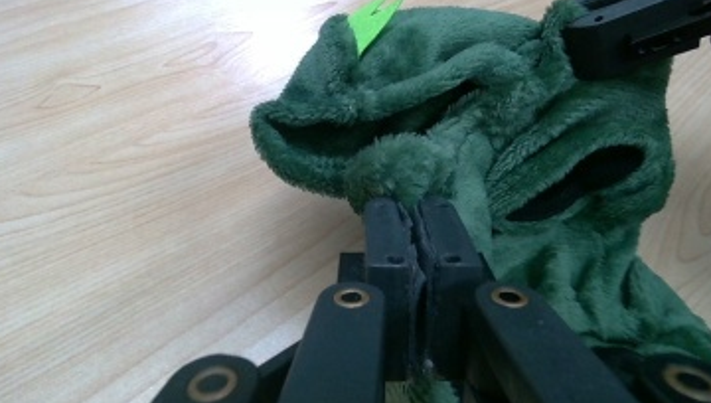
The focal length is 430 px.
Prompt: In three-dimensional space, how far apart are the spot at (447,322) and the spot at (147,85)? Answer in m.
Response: approx 0.236 m

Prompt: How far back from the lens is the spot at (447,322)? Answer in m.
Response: Estimated at 0.073 m.

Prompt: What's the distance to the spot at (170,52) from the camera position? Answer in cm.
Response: About 26.3 cm from the camera.

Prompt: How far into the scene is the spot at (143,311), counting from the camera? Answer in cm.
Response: Estimated at 17.7 cm.

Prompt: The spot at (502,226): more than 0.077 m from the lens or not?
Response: yep

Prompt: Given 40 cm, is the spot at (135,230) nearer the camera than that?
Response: yep

